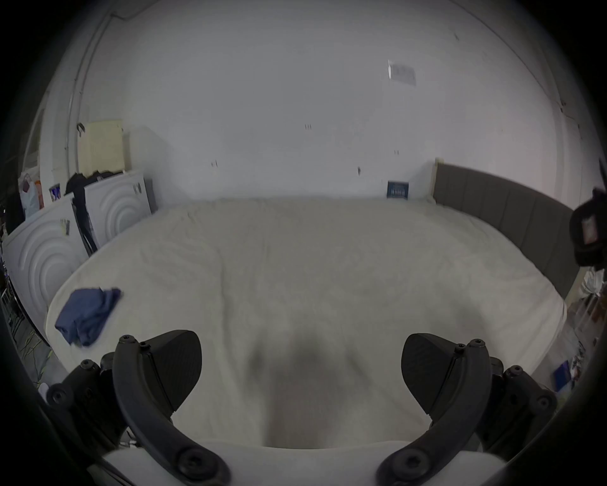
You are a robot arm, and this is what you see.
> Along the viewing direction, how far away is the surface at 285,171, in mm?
Roughly 1104 mm.
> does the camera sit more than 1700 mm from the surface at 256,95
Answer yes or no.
No.
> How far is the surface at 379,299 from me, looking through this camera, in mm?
Roughly 329 mm.
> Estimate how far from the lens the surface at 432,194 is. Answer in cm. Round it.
Roughly 107 cm.
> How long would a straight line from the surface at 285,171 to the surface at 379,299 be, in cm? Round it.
Roughly 100 cm.
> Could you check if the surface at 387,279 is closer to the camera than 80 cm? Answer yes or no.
Yes.
